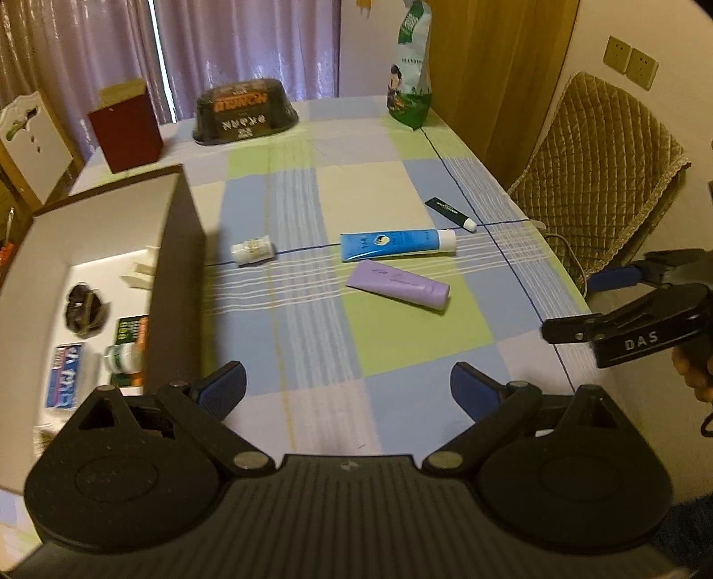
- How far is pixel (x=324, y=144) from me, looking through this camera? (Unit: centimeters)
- approx. 55.7 centimeters
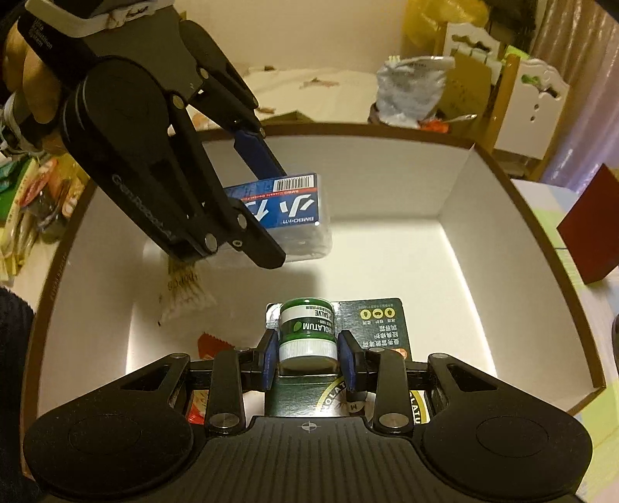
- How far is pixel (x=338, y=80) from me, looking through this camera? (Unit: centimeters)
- approx. 120.2 centimeters
